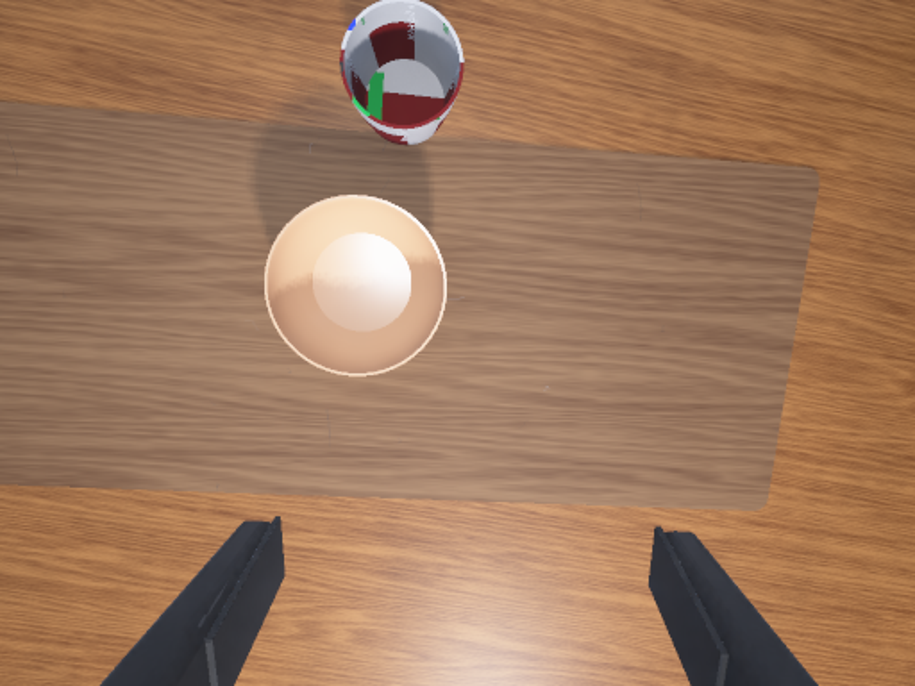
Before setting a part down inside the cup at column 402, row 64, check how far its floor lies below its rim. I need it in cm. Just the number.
7.0
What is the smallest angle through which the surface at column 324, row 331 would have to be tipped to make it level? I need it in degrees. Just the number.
43
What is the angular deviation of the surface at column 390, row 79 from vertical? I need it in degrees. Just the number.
90
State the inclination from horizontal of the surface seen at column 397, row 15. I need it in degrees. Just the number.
88
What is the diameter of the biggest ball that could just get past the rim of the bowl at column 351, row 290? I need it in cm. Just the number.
9.0
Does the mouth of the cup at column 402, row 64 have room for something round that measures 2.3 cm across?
Yes.
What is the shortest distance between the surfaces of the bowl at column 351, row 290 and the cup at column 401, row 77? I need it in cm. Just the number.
3.0
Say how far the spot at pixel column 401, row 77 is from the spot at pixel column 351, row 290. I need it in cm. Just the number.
11.8
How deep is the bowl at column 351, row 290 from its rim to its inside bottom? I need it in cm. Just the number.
3.3
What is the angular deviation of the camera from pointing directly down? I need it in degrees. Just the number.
11
